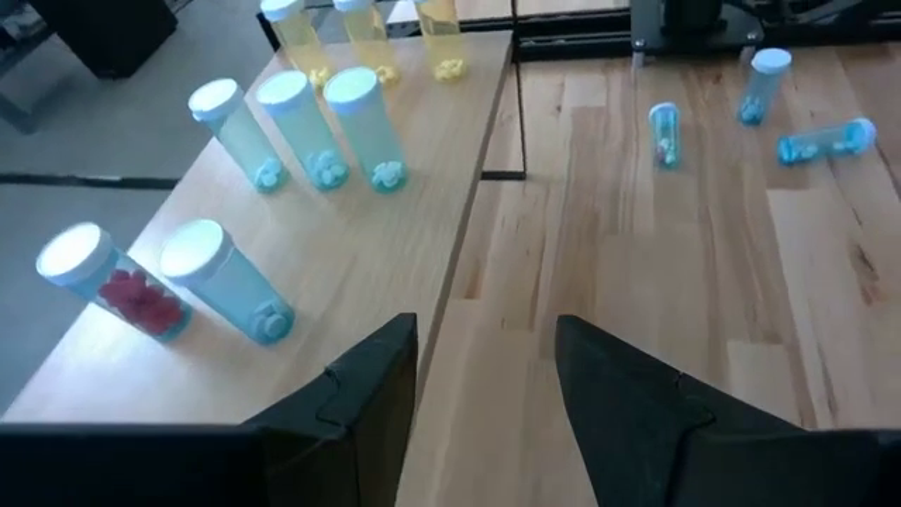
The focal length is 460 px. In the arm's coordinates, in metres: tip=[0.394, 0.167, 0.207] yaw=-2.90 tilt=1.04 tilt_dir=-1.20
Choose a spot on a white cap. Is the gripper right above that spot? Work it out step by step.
White cap: at (76, 252)
Going straight down, the gripper lands at: (548, 505)
Error right in the picture ≈ -0.164 m
Error up in the picture ≈ 0.059 m
Picture right, in the arm's axes = (cos(yaw), sin(yaw)) = (cos(-2.90), sin(-2.90)) = (-0.971, -0.239)
Picture up, in the arm's axes = (-sin(yaw), cos(yaw)) = (0.239, -0.971)
Move = error right × picture right + error up × picture up = -0.164 × (-0.971, -0.239) + 0.059 × (0.239, -0.971) = (0.173, -0.018) m
Goal = tip + move = (0.394, 0.167) + (0.173, -0.018) = (0.567, 0.149) m
Length of the move = √(0.173² + (-0.018)²) = 0.174 m
Lined up (within 0.02 m)? 0.174 ≥ 0.02, so no
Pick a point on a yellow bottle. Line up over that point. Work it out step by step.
Yellow bottle: at (363, 23)
Going straight down, the gripper lands at: (548, 505)
Error right in the picture ≈ -0.071 m
Error up in the picture ≈ 0.235 m
Picture right, in the arm's axes = (cos(yaw), sin(yaw)) = (cos(-2.90), sin(-2.90)) = (-0.971, -0.239)
Picture up, in the arm's axes = (-sin(yaw), cos(yaw)) = (0.239, -0.971)
Move = error right × picture right + error up × picture up = -0.071 × (-0.971, -0.239) + 0.235 × (0.239, -0.971) = (0.125, -0.211) m
Goal = tip + move = (0.394, 0.167) + (0.125, -0.211) = (0.519, -0.044) m
Length of the move = √(0.125² + (-0.211)²) = 0.245 m
Lined up already (within 0.02 m)? 0.245 ≥ 0.02, so no
